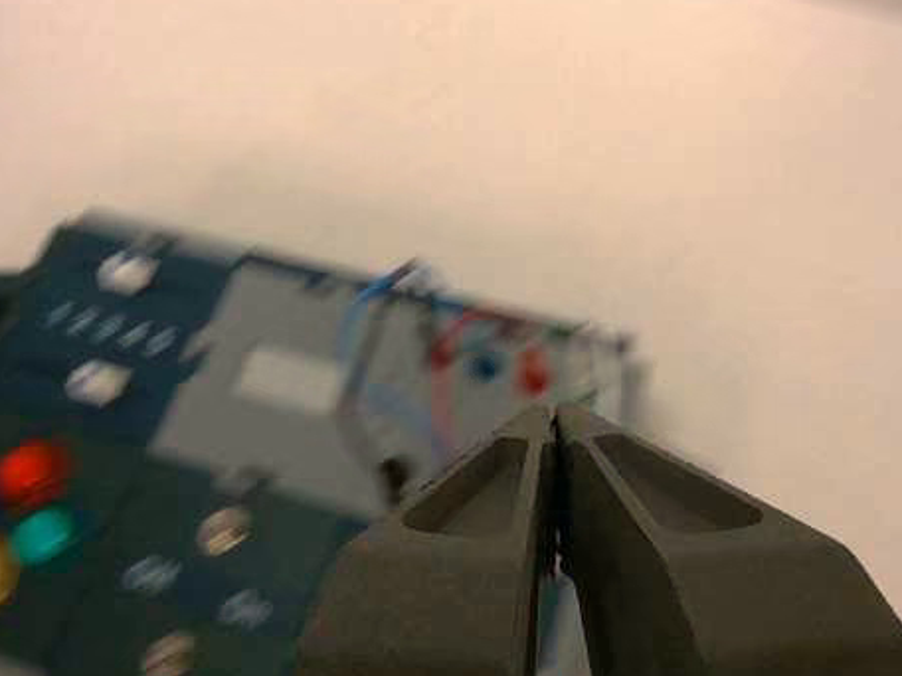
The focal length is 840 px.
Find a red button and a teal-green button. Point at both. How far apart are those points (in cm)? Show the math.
Red button: pixel (30, 475), depth ≈ 37.2 cm
Teal-green button: pixel (40, 534), depth ≈ 36.0 cm
Gap in the image plane ≈ 2.5 cm
Depth gap = 37.2 − 36.0 = 1.2 cm
Distance = √(gap in the image plane² + depth gap²) = √(2.5² + 1.2²) = 2.8 cm
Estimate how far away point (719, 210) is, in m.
0.501
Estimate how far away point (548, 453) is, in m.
0.120
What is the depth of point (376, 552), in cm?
8.4
